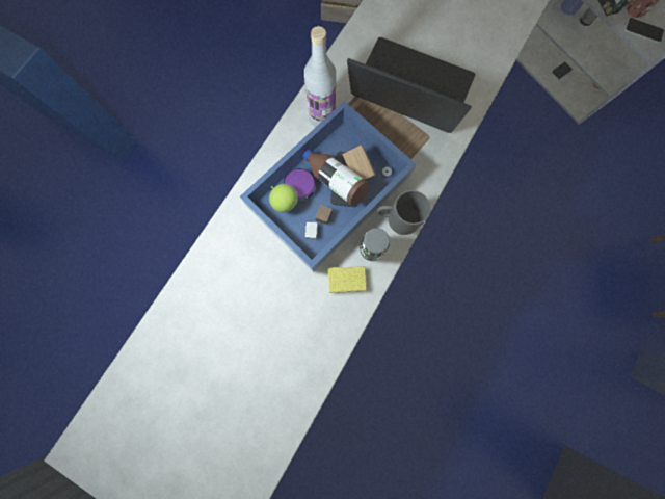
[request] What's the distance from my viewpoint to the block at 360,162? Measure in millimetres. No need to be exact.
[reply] 908 millimetres
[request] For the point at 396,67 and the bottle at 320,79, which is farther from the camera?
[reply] the point at 396,67
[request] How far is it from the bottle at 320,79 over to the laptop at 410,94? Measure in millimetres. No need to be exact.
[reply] 226 millimetres
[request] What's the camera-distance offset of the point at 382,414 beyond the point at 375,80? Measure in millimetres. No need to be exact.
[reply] 771 millimetres
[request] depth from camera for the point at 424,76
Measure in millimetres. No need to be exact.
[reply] 1030 millimetres
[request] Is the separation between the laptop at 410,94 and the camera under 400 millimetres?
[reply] no
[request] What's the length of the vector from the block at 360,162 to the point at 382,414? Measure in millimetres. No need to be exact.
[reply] 1247 millimetres
